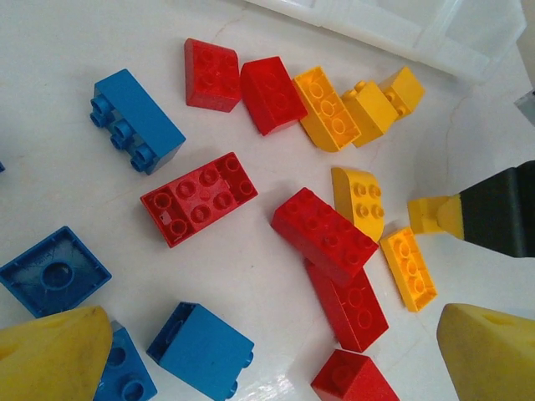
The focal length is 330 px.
I need to know whether the orange-yellow lego at [399, 248] is less than 16 in from the hand's fingertips.
Answer:
yes
I need to know whether the white translucent plastic tray at [481, 29] is less than 40 in from the hand's fingertips.
Answer:
yes
